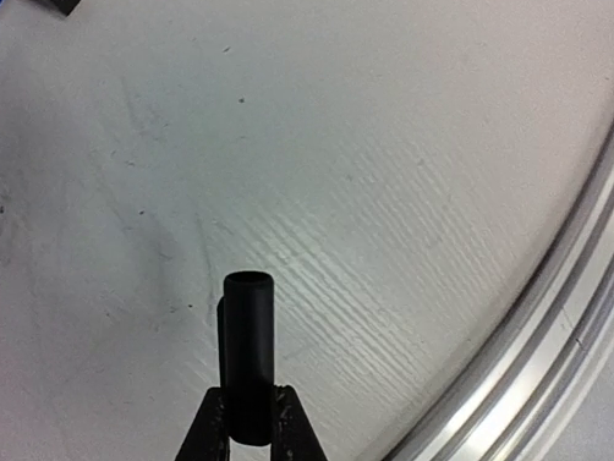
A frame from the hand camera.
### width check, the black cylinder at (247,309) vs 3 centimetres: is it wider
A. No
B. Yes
A

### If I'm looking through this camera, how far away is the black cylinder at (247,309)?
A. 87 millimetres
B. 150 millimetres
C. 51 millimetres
A

